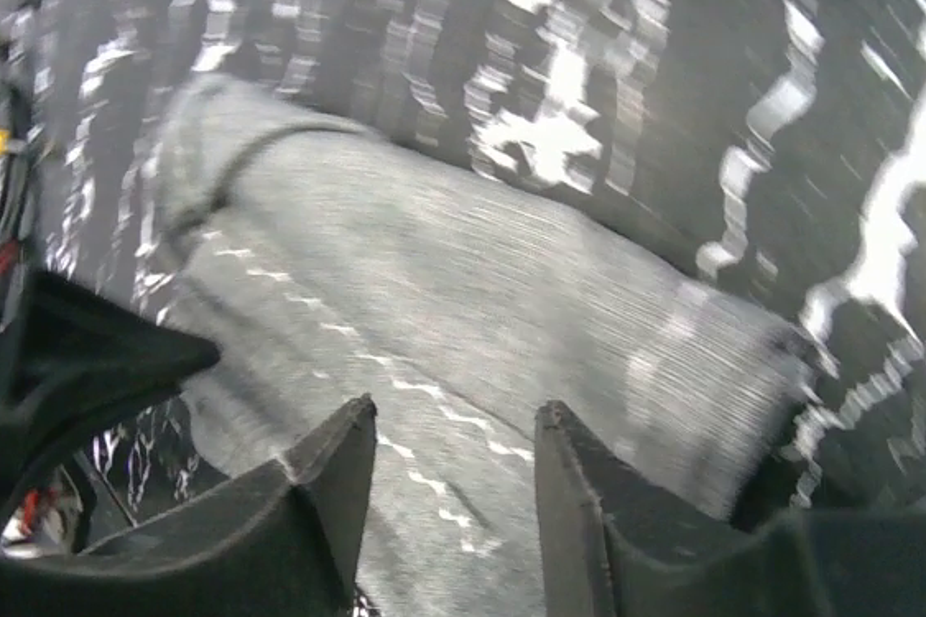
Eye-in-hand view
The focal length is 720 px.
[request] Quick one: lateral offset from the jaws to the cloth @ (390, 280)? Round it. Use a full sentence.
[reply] The TCP must translate sideways to align with the cloth @ (390, 280), by 1in left.
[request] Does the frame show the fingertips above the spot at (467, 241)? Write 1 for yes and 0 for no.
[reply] 0.
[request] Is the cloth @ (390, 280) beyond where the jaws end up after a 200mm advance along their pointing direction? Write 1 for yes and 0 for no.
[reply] 0
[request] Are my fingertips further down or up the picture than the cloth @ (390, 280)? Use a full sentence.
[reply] In the picture, the fingertips appear further down.
